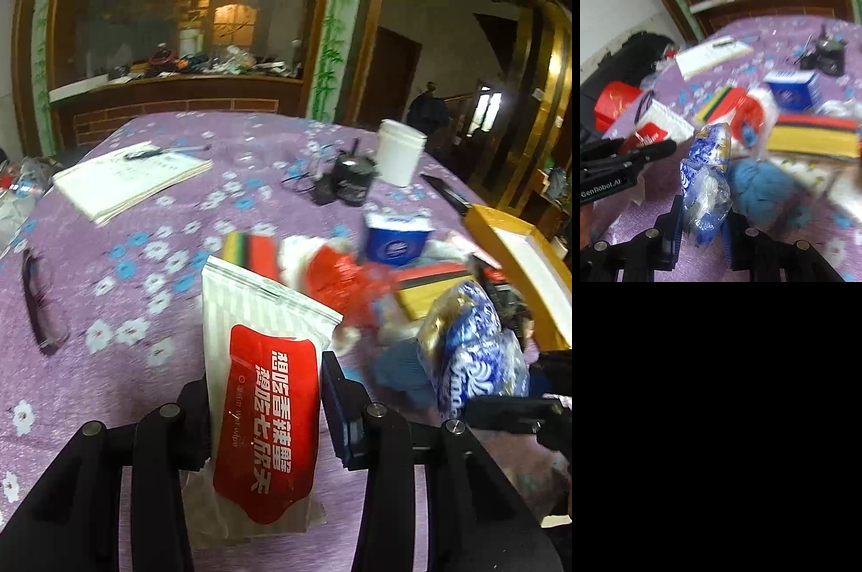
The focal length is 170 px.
### camera to point column 611, row 107 distance pls
Close to 0.717 m.

### The blue-white packet at column 709, row 182 — depth?
I'd estimate 0.094 m.

### Who's farther from the camera here, the blue cloth at column 759, row 184 or point column 640, row 280?
I think the blue cloth at column 759, row 184.

### Judging from the image, how far is point column 611, row 107 from point column 830, row 50?
It's about 0.875 m.

### Say the depth of point column 731, row 53.
Approximately 0.396 m.

